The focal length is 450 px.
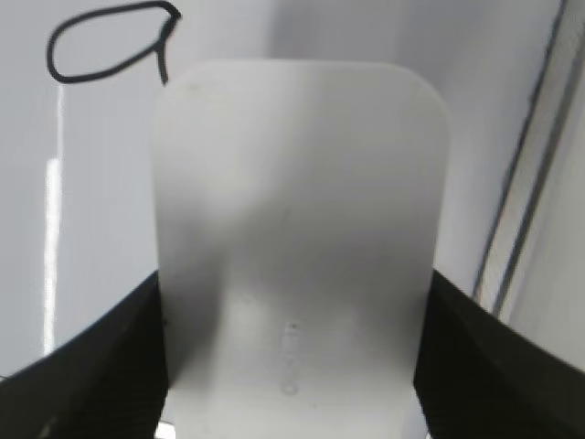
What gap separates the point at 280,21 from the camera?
0.627 feet

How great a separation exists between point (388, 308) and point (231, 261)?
0.038 meters

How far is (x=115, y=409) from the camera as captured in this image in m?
0.075

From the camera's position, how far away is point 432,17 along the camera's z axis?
0.602 ft

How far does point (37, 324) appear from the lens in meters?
0.239

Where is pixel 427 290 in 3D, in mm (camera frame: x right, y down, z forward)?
(31, 20, 104)

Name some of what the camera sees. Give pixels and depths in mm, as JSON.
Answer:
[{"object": "eraser", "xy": [297, 229], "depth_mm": 97}]

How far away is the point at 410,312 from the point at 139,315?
6.1 cm

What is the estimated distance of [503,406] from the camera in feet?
0.230

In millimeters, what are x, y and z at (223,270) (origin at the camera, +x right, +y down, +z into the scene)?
(-16, 15, 99)

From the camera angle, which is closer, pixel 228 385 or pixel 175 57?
pixel 228 385

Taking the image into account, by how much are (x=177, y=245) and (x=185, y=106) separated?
30mm

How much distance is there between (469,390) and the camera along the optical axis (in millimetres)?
82

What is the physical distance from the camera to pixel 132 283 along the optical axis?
0.227m

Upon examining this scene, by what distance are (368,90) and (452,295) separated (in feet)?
0.160

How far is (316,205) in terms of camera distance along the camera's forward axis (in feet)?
0.312

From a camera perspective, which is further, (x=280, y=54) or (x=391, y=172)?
(x=280, y=54)
